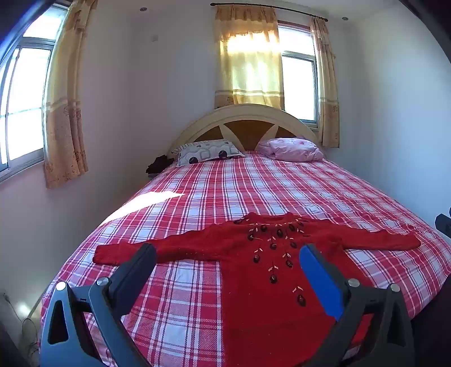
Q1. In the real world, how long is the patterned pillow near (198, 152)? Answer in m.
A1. 0.51

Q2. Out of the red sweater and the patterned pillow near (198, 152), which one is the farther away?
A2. patterned pillow

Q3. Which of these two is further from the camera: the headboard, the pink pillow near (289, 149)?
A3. headboard

